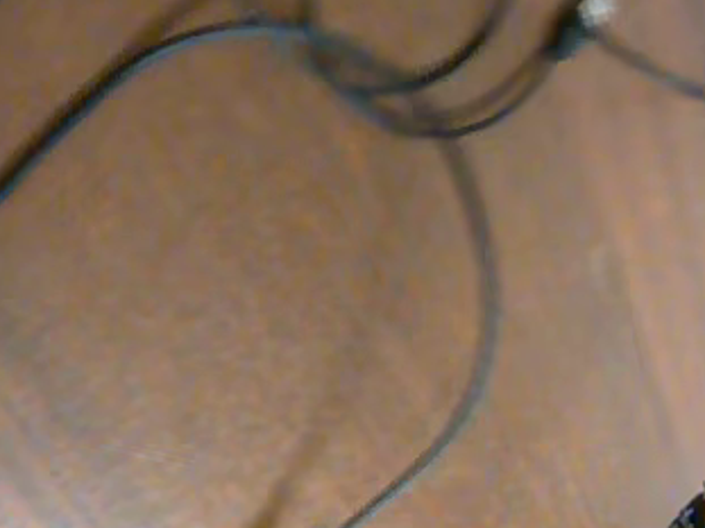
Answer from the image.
Operator: Estimate the distance between the camera and the point at [225, 19].
Robot: 22.6 centimetres
Operator: Give me the depth of the point at [105, 404].
Robot: 23.0 centimetres
Operator: depth of the point at [576, 78]
Robot: 31.6 centimetres
Operator: I'm wondering how far the point at [12, 463] is from the point at [225, 19].
Robot: 14.9 centimetres
Operator: Who's farther from the camera here, the point at [608, 440] or the point at [1, 399]?
Robot: the point at [608, 440]
